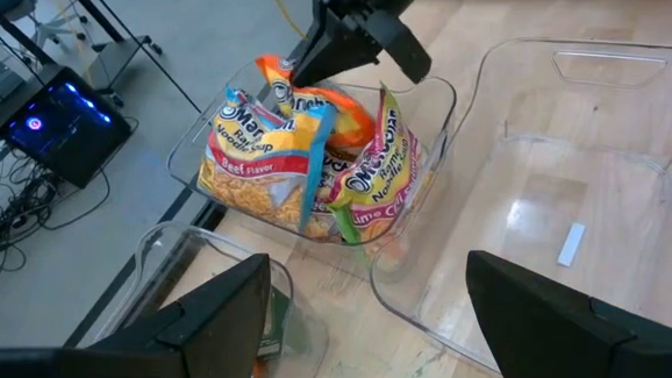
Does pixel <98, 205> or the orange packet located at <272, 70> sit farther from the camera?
Pixel <98, 205>.
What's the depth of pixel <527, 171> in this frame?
0.367 meters.
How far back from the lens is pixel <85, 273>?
1.737 meters.
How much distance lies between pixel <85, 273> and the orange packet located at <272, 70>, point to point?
1.843 meters.
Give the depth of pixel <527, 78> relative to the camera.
0.431 meters.
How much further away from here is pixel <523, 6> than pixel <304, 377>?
0.181 meters.
